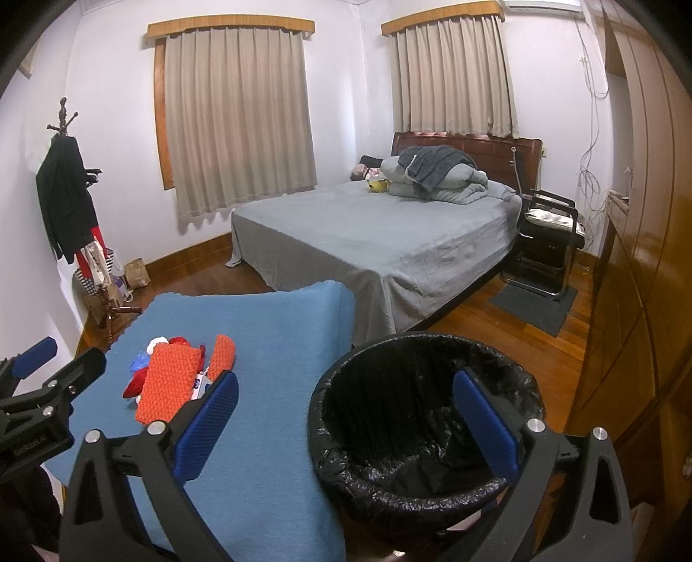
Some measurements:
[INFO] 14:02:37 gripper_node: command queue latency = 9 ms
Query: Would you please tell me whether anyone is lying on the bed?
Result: No, nobody is.
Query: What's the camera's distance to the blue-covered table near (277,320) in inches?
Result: 22.5 inches
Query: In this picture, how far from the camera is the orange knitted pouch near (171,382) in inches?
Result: 11.9 inches
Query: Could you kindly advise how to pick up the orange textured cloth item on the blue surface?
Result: Grip it gently by its middle and lift slowly so it doesn't drag the nearby items along.
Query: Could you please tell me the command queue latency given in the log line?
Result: 9 ms
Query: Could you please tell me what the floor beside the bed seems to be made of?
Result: Brown wood
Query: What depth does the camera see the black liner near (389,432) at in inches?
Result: 17.6 inches
